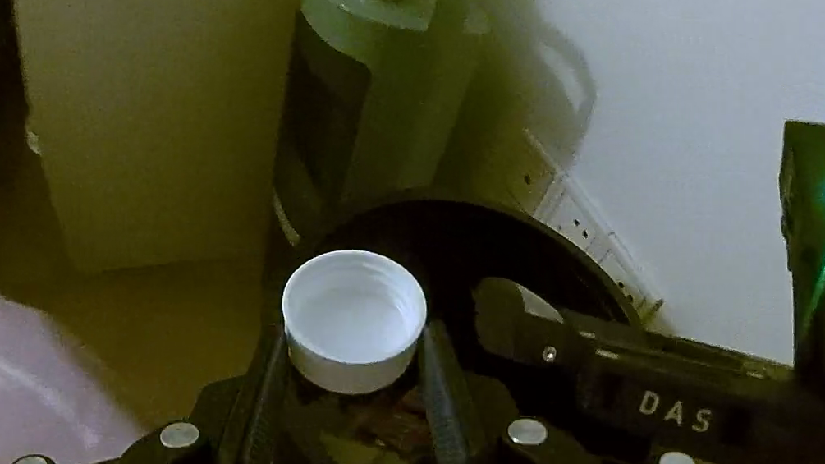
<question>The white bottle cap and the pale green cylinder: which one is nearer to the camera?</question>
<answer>the white bottle cap</answer>
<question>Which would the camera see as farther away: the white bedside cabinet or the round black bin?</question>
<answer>the white bedside cabinet</answer>
